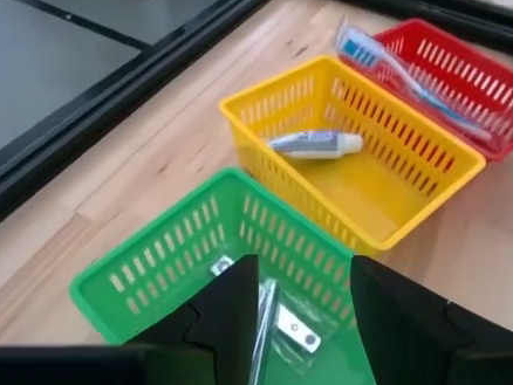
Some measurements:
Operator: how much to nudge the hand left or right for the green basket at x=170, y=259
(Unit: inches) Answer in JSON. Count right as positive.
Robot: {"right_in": -2.8}
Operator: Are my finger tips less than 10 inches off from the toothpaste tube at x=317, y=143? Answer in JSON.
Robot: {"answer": true}
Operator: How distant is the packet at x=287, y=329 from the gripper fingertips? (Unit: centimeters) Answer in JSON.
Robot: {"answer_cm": 12.2}
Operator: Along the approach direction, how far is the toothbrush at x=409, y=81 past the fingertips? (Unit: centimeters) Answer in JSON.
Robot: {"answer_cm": 22.0}
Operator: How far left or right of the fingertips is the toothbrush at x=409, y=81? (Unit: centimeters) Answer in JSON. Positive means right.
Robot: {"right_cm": 9.7}
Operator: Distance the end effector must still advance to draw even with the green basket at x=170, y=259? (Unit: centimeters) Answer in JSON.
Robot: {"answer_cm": 10.1}
